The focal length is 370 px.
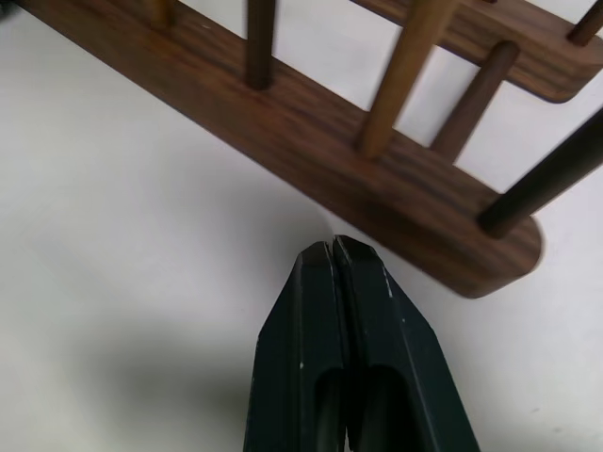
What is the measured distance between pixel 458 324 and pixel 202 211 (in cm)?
8.0

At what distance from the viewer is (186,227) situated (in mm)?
107

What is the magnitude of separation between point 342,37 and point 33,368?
15.2 cm

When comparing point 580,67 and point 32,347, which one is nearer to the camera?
point 32,347

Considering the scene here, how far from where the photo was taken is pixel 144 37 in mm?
114

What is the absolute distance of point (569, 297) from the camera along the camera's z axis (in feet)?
0.362

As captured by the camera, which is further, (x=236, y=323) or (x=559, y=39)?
(x=559, y=39)

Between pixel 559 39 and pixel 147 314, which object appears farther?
pixel 559 39

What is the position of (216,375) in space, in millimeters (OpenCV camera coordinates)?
(-20, 36, 90)

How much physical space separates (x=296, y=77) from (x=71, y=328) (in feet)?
0.300

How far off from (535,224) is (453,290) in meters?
0.028

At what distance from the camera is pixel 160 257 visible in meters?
0.102

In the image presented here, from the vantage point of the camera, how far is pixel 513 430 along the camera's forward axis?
3.64 inches

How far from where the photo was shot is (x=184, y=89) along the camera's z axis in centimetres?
11.6

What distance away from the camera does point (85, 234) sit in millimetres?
102

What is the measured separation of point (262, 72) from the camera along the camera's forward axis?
0.104 metres

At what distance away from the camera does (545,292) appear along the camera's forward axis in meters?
0.110

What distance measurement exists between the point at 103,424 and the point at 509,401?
0.100 metres

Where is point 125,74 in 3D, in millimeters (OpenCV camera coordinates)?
(-59, -53, 128)

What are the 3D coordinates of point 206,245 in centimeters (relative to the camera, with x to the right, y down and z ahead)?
(-2.5, 0.5, 10.5)

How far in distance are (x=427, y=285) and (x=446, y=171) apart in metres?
0.033
